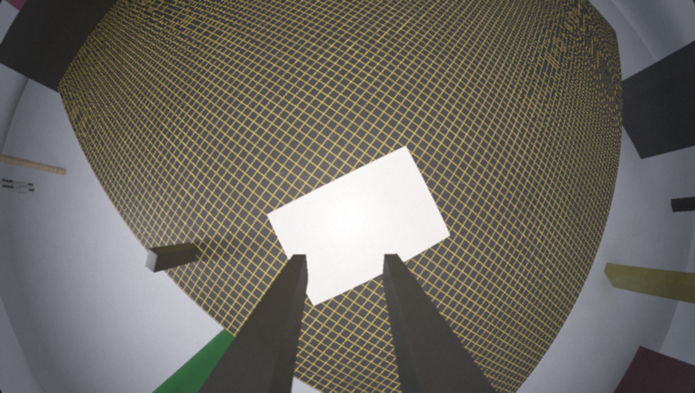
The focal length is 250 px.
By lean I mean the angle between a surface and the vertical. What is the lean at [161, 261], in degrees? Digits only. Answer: 0
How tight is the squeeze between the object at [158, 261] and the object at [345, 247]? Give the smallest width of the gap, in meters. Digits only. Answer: 0.104
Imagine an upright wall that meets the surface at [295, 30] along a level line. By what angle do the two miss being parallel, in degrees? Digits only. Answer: 90
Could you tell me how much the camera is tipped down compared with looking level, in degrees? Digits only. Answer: 85
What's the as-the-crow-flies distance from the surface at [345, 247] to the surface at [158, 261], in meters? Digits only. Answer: 0.161
